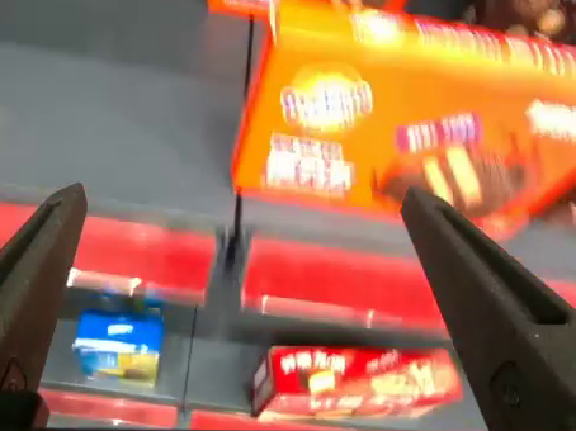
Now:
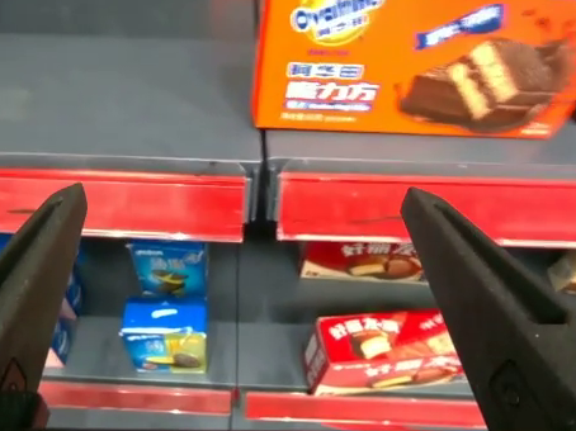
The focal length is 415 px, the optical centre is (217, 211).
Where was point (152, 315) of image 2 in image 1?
[109, 328]
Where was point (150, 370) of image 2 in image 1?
[99, 379]
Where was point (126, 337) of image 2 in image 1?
[79, 348]
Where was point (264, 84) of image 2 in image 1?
[246, 149]
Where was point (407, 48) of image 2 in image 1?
[387, 138]
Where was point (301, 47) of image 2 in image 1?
[286, 121]
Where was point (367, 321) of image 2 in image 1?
[317, 355]
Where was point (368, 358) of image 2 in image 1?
[313, 391]
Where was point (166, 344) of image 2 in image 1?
[119, 359]
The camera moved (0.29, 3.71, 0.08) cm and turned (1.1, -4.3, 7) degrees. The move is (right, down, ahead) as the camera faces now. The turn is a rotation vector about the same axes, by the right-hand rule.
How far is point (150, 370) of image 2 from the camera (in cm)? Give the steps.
Match in image 1: (99, 379)
Lens distortion: small
With the camera's turn undone = (99, 379) rotated by (-1.1, 4.3, -7) degrees = (153, 397)
Parallax in y = 397 - 370 = 27 px
Pixels from centre = 397 - 211 = 186 px
Depth = (focal length * move down - pixels from centre * move ahead) / parallax = (415 * 3.71 - 186 * 0.08) / 27 = (1539.65 - 14.88) / 27 = 1524.77 / 27 = 56.5 cm
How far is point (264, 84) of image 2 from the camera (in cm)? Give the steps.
Match in image 1: (246, 149)
Lens distortion: small
With the camera's turn undone = (246, 149) rotated by (-1.1, 4.3, -7) degrees = (270, 152)
Parallax in y = 152 - 84 = 68 px
Pixels from centre = 152 - 211 = -59 px
Depth = (focal length * move down - pixels from centre * move ahead) / parallax = (415 * 3.71 - (-59) * 0.08) / 68 = (1539.65 - (-4.72)) / 68 = 1544.37 / 68 = 22.7 cm
